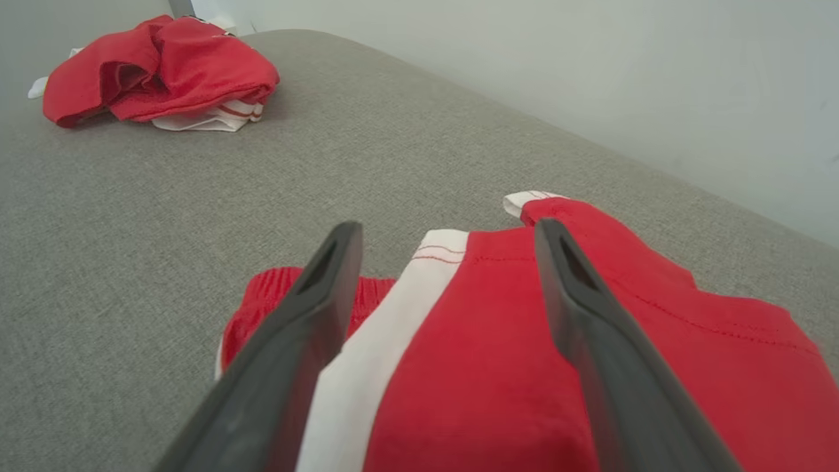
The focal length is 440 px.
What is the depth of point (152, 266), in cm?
21.9
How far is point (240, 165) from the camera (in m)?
0.28
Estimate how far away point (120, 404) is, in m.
0.17
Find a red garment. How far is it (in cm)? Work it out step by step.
Location: (162, 69)
Edge pixels: (47, 82), (260, 54)
Span in the image = √((260 − 47)² + (82 − 54)²) = 215 px
True span ≈ 15.6 cm
Depth = focal length × true span / span in the image = 440 × 15.6 / 215 = 31.9 cm
